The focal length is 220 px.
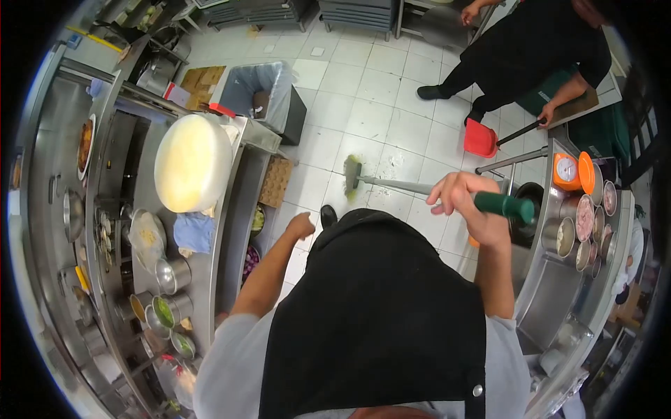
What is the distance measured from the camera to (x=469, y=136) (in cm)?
125.0

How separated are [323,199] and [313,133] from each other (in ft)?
1.674

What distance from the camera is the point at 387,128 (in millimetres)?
1474

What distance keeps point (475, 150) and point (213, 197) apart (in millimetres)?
1602

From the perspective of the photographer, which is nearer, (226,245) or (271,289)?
(271,289)

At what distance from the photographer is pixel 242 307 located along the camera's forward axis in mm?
412

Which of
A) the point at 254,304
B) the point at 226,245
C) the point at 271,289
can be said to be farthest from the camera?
the point at 226,245

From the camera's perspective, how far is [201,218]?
69.6 centimetres

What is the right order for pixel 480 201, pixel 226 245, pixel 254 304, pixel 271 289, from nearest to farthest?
pixel 480 201, pixel 254 304, pixel 271 289, pixel 226 245

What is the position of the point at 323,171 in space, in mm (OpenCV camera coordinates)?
(-114, -288, 1537)

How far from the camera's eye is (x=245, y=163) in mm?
1021

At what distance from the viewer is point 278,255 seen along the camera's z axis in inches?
21.26

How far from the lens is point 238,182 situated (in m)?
1.021

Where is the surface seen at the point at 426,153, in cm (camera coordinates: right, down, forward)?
(64.7, -42.3, 145.7)

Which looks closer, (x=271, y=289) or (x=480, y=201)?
(x=480, y=201)

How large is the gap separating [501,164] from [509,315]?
1.263 m

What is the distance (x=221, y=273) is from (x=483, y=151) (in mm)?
1882

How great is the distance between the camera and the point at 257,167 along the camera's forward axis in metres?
1.052

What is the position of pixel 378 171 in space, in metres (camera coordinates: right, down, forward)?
(0.281, -0.285, 1.500)

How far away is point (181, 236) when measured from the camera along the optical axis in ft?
2.250

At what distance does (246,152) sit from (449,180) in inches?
40.29

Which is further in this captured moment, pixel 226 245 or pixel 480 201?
pixel 226 245

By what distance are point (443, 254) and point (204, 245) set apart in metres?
1.542
